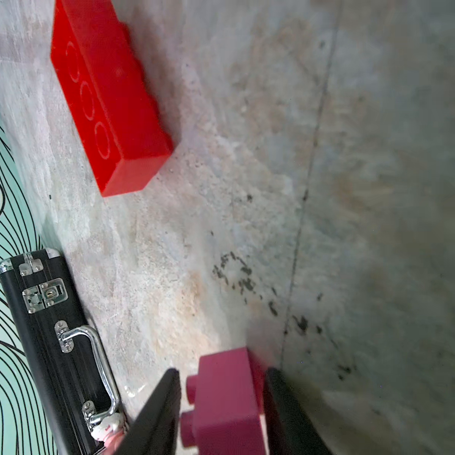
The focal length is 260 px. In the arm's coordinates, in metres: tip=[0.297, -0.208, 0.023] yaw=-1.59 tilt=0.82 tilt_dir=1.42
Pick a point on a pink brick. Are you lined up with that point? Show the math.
Pink brick: at (223, 397)
Going straight down, the gripper lands at: (220, 376)
Error right in the image ≈ 0.012 m
Error up in the image ≈ 0.009 m, ignoring height (the point only appears below the landing spot because of the viewpoint)
Image right, in the arm's axes = (cos(yaw), sin(yaw)) = (cos(-1.59), sin(-1.59)) = (-0.019, -1.000)
Image up, in the arm's axes = (-sin(yaw), cos(yaw)) = (1.000, -0.019)
Move = error right × image right + error up × image up = 0.012 × (-0.019, -1.000) + 0.009 × (1.000, -0.019) = (0.009, -0.012) m
Target = tip + move = (0.297, -0.208) + (0.009, -0.012) = (0.306, -0.220) m
Distance to move = √(0.009² + (-0.012)²) = 0.015 m
Lined up (within 0.02 m)? 0.015 < 0.02, so yes
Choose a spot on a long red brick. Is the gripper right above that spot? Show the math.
Long red brick: at (113, 98)
Going straight down, the gripper lands at: (220, 376)
Error right in the image ≈ -0.047 m
Error up in the image ≈ 0.090 m
Image right, in the arm's axes = (cos(yaw), sin(yaw)) = (cos(-1.59), sin(-1.59)) = (-0.019, -1.000)
Image up, in the arm's axes = (-sin(yaw), cos(yaw)) = (1.000, -0.019)
Move = error right × image right + error up × image up = -0.047 × (-0.019, -1.000) + 0.090 × (1.000, -0.019) = (0.091, 0.045) m
Target = tip + move = (0.297, -0.208) + (0.091, 0.045) = (0.388, -0.163) m
Distance to move = √(0.091² + 0.045²) = 0.102 m
Lined up (within 0.02 m)? 0.102 ≥ 0.02, so no
